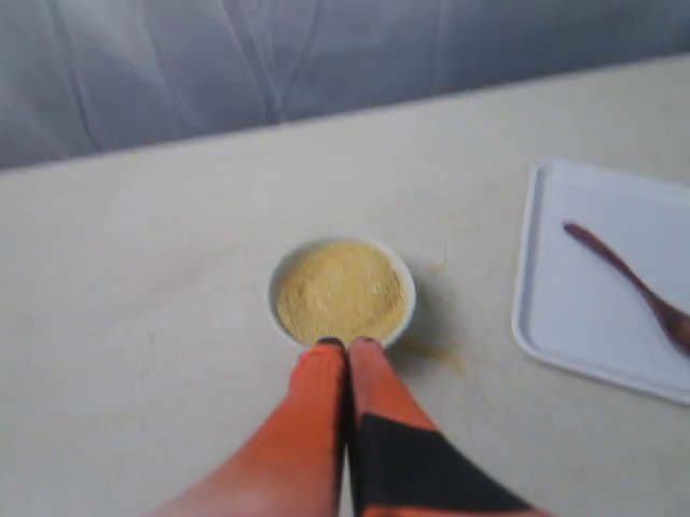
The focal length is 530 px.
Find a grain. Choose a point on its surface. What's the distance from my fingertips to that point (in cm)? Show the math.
Where the fingertips would meet: at (350, 375), depth ≈ 12.0 cm
Grain: at (341, 291), depth ≈ 45.5 cm
Forward = object depth - fingertip depth = 45.5 - 12.0 = 33.5 cm
Right of the fingertips ≈ -0.4 cm
Down from the fingertips ≈ 1.7 cm
Distance = √(forward² + right² + down²) = √(33.5² + (-0.4)² + 1.7²) = 33.5 cm
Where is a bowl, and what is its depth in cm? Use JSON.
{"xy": [295, 253], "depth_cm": 47.3}
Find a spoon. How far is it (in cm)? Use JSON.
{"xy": [674, 320], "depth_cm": 46.2}
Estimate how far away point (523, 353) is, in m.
0.46
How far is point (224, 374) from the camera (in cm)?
45.5
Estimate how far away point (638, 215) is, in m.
0.56
